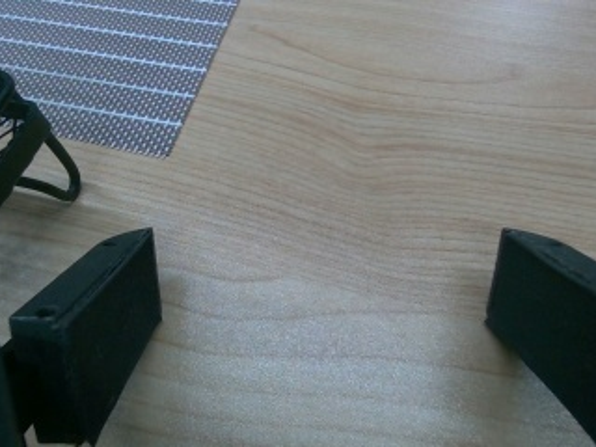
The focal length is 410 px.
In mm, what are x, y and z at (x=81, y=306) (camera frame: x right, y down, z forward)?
(-32, 12, 59)

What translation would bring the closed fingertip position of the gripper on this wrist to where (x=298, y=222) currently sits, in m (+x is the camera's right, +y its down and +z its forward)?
(-0.006, -0.007, 0.001)

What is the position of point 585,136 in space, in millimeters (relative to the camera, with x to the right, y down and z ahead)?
(92, -28, 130)

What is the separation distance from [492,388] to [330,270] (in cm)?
4.6

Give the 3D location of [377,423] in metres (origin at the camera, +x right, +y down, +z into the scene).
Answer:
(0.018, 0.045, 0.090)

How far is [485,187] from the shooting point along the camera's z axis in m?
0.121

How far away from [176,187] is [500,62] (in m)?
0.121

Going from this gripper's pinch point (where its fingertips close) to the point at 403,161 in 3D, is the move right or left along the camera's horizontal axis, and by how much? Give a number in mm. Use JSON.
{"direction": "right", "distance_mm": 26}

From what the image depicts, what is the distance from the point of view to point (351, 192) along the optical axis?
0.119 metres

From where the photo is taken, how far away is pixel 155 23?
0.501 feet

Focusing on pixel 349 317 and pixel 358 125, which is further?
pixel 358 125

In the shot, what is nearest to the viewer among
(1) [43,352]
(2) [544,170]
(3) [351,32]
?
(1) [43,352]

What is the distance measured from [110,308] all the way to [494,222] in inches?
3.95

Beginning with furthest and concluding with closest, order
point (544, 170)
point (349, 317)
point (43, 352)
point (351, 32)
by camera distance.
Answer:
1. point (351, 32)
2. point (544, 170)
3. point (349, 317)
4. point (43, 352)

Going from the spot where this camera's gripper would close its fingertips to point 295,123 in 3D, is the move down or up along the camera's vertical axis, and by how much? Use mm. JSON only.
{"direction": "up", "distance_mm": 39}

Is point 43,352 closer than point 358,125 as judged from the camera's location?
Yes

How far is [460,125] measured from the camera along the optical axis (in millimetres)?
132

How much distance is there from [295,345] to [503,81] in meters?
0.116

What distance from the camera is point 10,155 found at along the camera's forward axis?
0.082 metres

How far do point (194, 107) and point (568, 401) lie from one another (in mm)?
124

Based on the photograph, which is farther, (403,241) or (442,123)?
(442,123)

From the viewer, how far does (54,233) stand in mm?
111

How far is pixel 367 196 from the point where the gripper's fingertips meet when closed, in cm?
2.1

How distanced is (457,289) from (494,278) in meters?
0.022

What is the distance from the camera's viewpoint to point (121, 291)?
70mm

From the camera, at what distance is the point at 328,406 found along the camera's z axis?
0.091 meters

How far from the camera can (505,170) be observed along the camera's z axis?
0.405 feet
